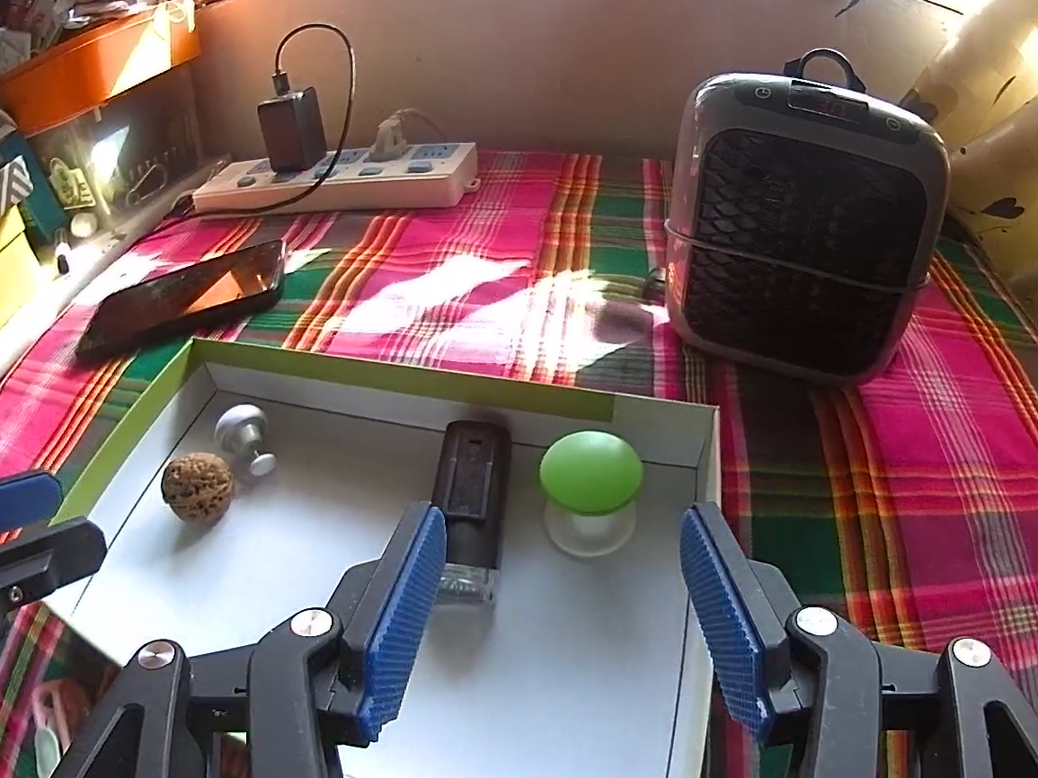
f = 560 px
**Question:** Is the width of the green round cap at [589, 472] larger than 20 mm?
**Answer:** yep

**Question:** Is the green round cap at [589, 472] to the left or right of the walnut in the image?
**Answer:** right

